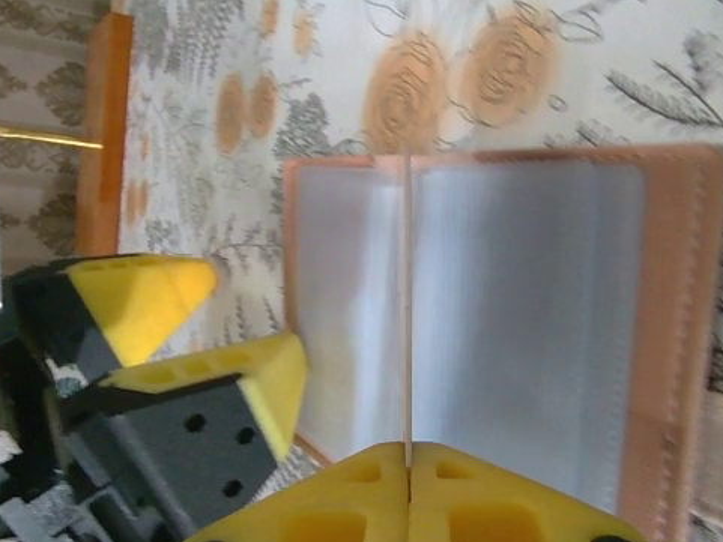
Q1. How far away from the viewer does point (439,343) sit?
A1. 15.7 cm or so.

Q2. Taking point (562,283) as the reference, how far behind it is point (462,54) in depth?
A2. 2.8 cm.

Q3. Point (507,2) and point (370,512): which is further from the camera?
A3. Point (507,2) sits farther back.

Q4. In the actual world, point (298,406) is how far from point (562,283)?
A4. Just about 11.3 cm.

